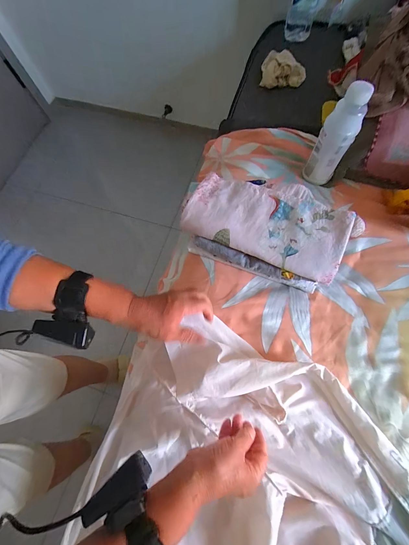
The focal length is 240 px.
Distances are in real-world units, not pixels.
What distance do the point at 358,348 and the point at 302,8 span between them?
0.891 m

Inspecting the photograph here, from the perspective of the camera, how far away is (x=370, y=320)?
0.446 meters

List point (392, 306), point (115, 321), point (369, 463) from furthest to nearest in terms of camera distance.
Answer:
point (392, 306)
point (369, 463)
point (115, 321)

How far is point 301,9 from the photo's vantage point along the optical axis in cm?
65.3

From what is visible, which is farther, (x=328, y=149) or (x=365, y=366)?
(x=328, y=149)

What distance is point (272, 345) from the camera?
0.439m

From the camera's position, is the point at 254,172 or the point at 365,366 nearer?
the point at 365,366

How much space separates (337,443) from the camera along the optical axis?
38.2 centimetres

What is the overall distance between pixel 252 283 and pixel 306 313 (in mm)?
117

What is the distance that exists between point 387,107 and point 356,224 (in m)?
0.241

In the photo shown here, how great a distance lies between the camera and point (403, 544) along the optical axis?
334 millimetres

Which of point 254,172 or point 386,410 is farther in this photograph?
point 254,172

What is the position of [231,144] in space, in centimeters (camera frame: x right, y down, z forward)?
(6.6, -31.4, 58.5)

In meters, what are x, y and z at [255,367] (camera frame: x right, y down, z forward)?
(0.081, 0.152, 0.381)

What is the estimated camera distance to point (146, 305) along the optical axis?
343mm

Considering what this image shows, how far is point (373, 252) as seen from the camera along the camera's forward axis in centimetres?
48.7

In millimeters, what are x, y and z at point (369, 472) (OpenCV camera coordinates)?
(256, 309, 367)

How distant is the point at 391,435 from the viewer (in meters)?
0.388

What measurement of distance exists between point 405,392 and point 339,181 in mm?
436

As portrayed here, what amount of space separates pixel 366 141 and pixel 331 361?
453 millimetres

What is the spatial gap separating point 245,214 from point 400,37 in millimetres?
456

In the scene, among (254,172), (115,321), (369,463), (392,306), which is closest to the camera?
(115,321)

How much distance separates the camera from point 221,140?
599 millimetres
